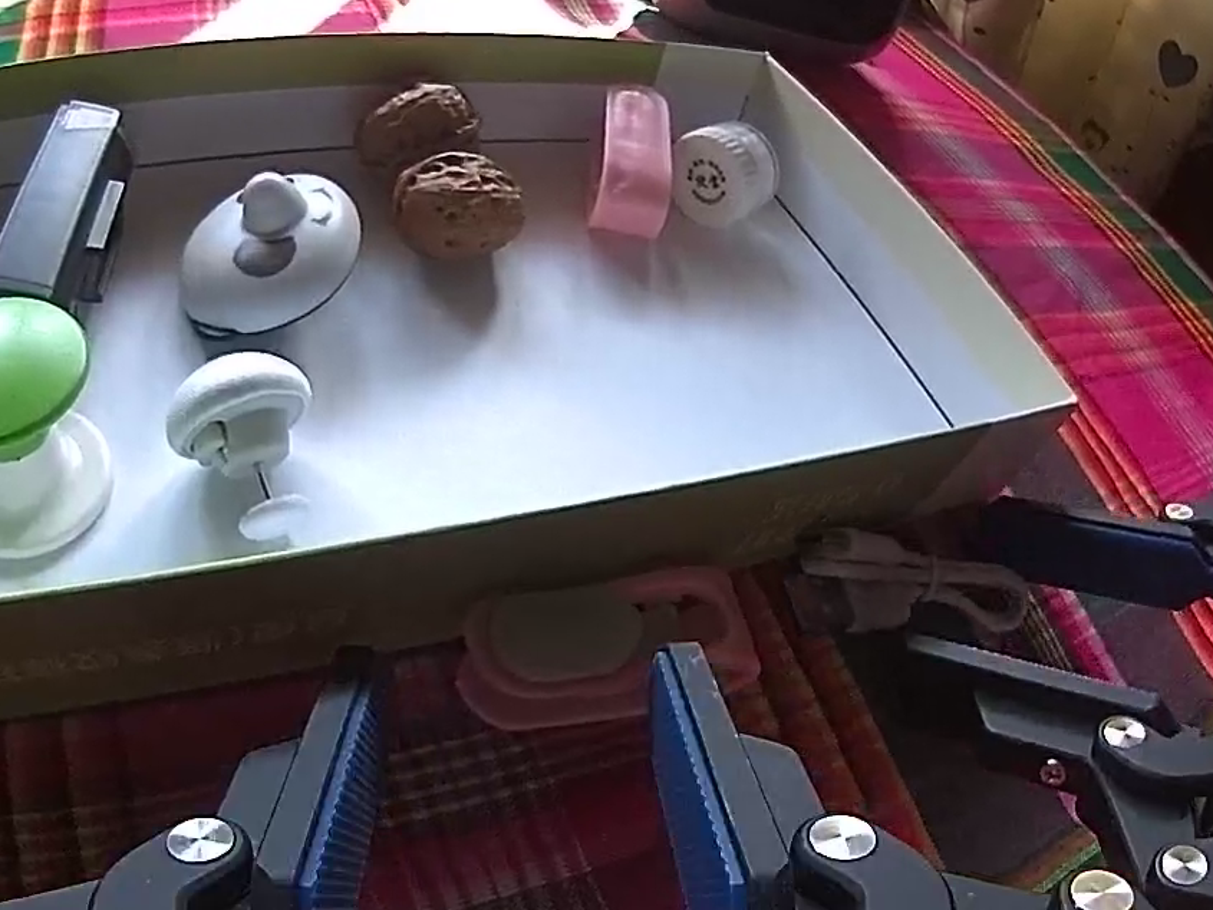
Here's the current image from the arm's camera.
[request] If a vertical line is drawn on the image halfway between the pink clip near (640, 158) and the white round gadget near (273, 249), is the white round gadget to its right or left?
[reply] left
[request] If the image were mirrored left to right before planning, on which side, left or right, would the white round gadget appear?
[reply] right
